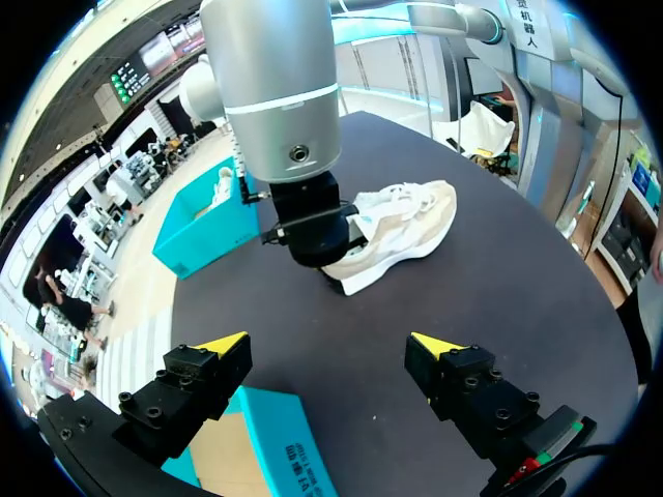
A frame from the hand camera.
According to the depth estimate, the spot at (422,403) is 24 cm from the camera.
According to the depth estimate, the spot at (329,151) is 17 cm from the camera.
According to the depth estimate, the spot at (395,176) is 55 cm from the camera.
